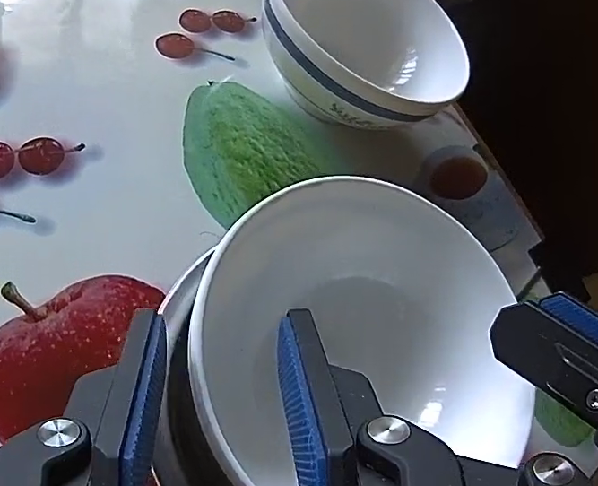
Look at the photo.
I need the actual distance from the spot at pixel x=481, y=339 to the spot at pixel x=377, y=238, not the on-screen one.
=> Approx. 0.048 metres.
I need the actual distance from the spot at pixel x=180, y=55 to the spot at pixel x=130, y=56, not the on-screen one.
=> Approx. 0.027 metres.
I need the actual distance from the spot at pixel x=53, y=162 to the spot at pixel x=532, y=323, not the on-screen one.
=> Approx. 0.184 metres.
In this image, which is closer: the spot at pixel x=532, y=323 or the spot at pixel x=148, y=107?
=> The spot at pixel x=532, y=323.
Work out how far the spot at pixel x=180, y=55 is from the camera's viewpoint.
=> Approx. 0.262 metres.
